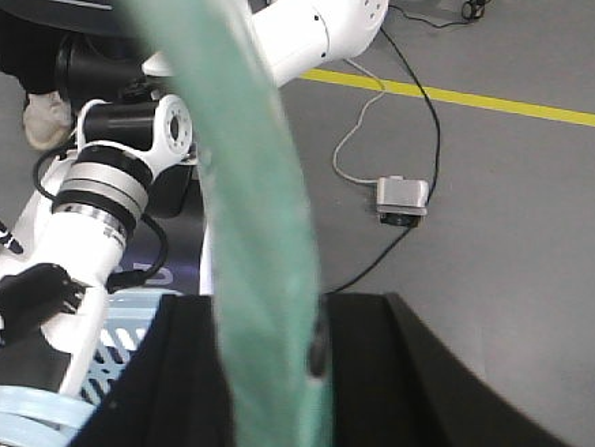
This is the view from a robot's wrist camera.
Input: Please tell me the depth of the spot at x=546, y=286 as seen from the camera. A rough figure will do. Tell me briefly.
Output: Relative to the camera, the spot at x=546, y=286 sits at a depth of 1.49 m.
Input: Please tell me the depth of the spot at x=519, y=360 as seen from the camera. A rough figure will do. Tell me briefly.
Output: Relative to the camera, the spot at x=519, y=360 sits at a depth of 1.36 m.
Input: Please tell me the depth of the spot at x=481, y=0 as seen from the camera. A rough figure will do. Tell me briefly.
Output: Relative to the camera, the spot at x=481, y=0 sits at a depth of 2.15 m.
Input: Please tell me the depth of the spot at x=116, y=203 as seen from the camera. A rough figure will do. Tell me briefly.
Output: Relative to the camera, the spot at x=116, y=203 sits at a depth of 0.48 m.
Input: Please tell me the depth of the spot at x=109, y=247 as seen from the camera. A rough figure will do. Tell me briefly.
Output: Relative to the camera, the spot at x=109, y=247 sits at a depth of 0.48 m.
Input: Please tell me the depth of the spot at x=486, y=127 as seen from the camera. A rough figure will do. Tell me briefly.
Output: Relative to the camera, the spot at x=486, y=127 sits at a depth of 1.84 m.
